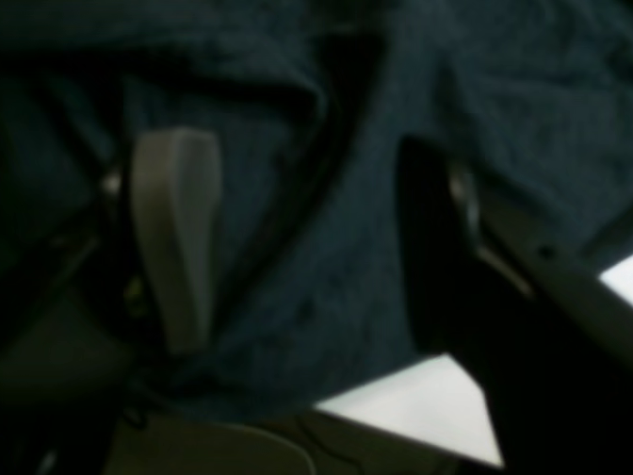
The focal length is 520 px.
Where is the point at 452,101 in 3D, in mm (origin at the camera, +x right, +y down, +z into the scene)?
(41, -41, 154)

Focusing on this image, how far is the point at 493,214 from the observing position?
82mm

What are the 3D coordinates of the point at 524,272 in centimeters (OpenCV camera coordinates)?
(2.9, 0.5, 7.2)

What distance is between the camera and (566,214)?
0.163 meters

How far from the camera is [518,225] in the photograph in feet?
0.263

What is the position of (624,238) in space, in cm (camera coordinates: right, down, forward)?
(9.9, 0.0, 16.9)

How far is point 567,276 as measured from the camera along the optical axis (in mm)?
71

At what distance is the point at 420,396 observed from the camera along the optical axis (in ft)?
0.512

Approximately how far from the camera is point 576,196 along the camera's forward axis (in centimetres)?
16.5

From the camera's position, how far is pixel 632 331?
6.2cm

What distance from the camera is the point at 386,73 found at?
0.141 m

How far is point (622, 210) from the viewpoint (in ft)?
0.562
